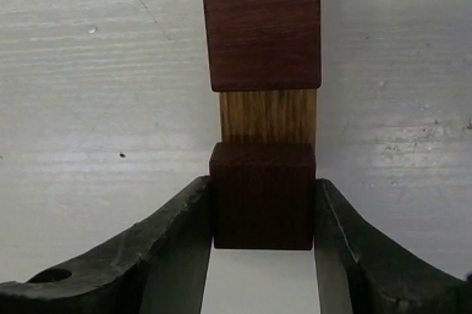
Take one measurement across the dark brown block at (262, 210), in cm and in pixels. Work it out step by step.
Physical size ≈ 3.2 cm
Opposite edges: (262, 144), (262, 248)
Size in the image = 248 − 144 = 104 px
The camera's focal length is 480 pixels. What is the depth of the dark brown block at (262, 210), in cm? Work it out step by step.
Distance from the camera = focal length × physical size / size in the image = 480 × 3.2 / 104 = 14.8 cm
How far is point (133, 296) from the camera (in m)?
0.07
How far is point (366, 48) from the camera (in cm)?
15.4
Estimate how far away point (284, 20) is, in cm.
12.2
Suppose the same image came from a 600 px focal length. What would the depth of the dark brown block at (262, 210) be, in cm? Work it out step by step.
Distance from the camera = focal length × physical size / size in the image = 600 × 3.2 / 104 = 18.5 cm
